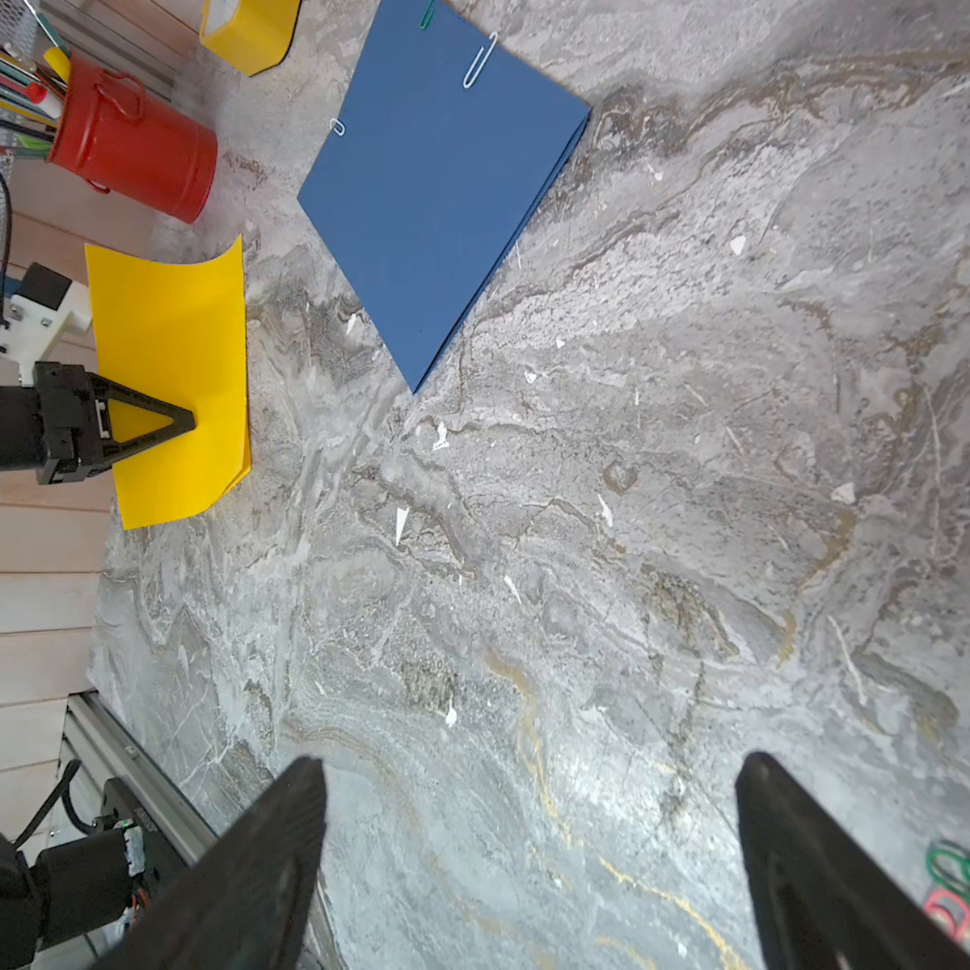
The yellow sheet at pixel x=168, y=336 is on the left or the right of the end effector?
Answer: left
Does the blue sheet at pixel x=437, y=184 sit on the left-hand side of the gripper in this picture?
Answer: yes
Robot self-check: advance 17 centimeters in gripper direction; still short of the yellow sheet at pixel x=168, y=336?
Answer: yes
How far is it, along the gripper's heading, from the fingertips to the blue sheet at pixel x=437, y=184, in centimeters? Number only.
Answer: 24.6
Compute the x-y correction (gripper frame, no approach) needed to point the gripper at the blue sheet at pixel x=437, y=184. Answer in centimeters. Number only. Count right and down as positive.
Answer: -5.2, -8.9
